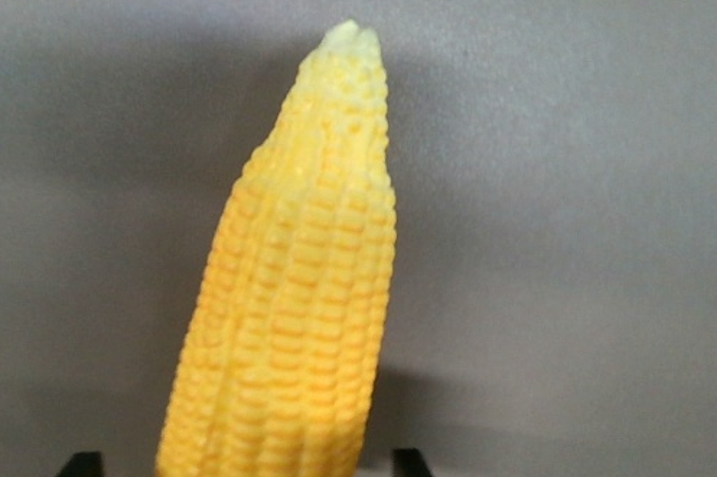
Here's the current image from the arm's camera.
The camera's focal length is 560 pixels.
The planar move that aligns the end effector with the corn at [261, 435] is 0.01 metres to the right and 0.03 metres up.
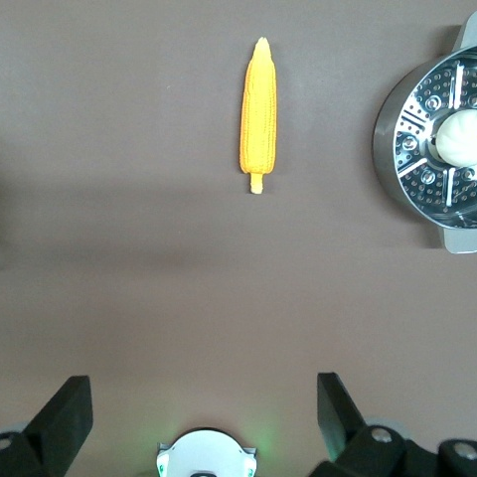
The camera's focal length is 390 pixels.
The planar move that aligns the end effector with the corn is 0.05 metres to the right and 0.17 metres up.
